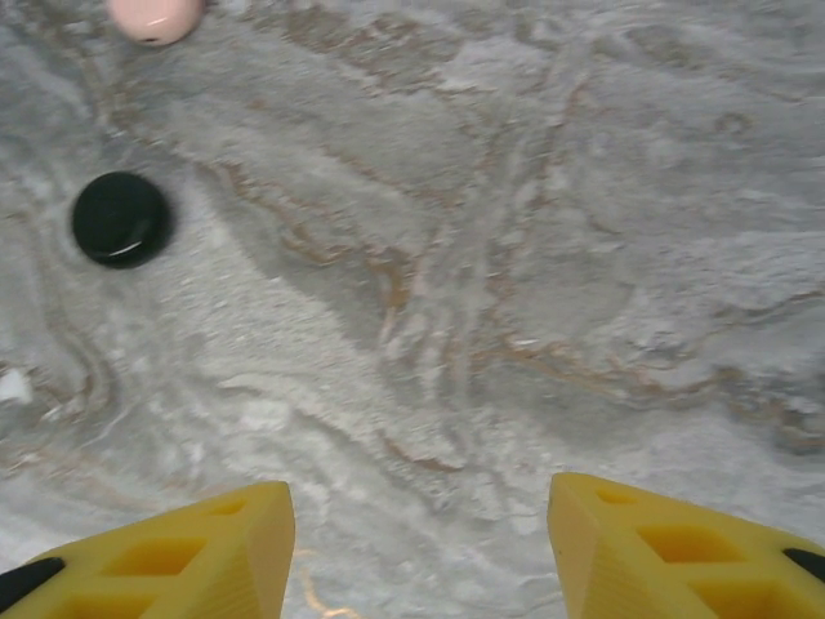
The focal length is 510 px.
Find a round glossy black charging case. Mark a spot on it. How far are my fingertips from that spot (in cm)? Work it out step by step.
Where the fingertips would meet: pixel (420, 500), depth ≈ 9.4 cm
Round glossy black charging case: pixel (123, 217), depth ≈ 24.1 cm
Ahead = object depth - fingertip depth = 24.1 - 9.4 = 14.7 cm
Right of the fingertips ≈ -14.2 cm
Down from the fingertips ≈ -8.0 cm
Distance = √(ahead² + right² + down²) = √(14.7² + (-14.2)² + (-8.0)²) = 21.9 cm
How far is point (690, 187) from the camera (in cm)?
23.2
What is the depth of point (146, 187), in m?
0.246
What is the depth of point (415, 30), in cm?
26.0
